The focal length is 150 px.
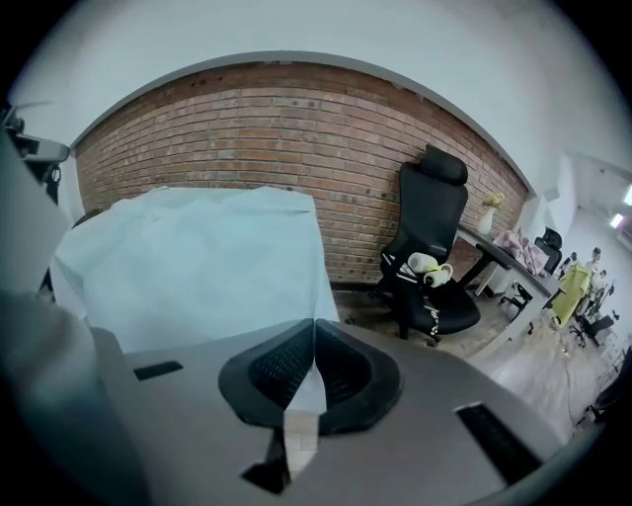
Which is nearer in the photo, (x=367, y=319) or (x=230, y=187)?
(x=230, y=187)

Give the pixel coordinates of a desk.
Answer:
(499, 260)

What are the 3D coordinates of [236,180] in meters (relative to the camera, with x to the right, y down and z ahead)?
(-0.458, -0.396, 0.758)

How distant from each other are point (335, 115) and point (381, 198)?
0.54 metres

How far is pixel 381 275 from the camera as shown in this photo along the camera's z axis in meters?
1.14

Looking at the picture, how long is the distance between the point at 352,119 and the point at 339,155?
21.2 centimetres

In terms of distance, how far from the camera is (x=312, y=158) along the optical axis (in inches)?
28.58

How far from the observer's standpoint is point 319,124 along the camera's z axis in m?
0.64

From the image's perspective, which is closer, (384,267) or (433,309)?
(433,309)

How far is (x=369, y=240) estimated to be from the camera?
98.3 cm

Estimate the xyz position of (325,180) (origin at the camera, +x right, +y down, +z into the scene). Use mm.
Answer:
(53, -382, 785)

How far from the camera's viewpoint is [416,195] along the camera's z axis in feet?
2.33

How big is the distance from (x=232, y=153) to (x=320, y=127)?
49.6 cm

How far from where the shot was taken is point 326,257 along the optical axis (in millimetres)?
1036

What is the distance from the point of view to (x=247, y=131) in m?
0.63

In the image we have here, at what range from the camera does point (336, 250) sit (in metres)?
1.01

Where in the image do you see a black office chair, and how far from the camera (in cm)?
[434, 228], 74.4 cm

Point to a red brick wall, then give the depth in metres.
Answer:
[248,129], 0.628 metres

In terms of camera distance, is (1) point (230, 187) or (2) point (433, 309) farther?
(1) point (230, 187)

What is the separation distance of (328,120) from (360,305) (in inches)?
49.77
